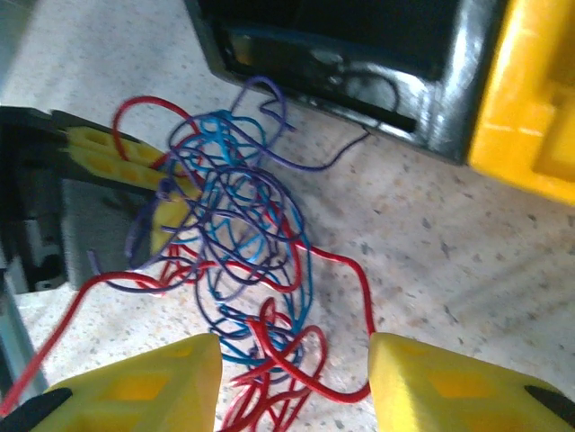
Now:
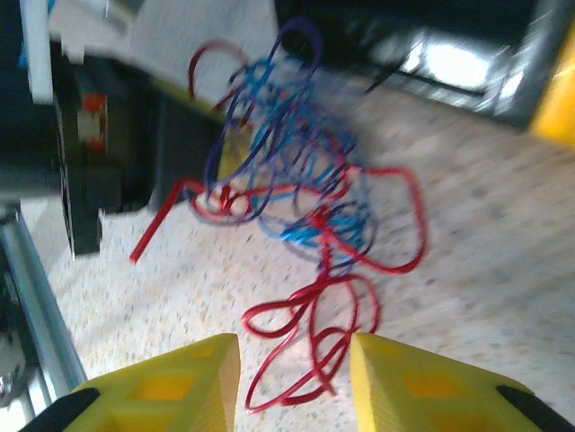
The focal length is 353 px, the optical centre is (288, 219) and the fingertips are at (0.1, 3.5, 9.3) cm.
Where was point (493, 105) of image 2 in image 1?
[427, 138]
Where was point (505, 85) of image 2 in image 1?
[438, 117]
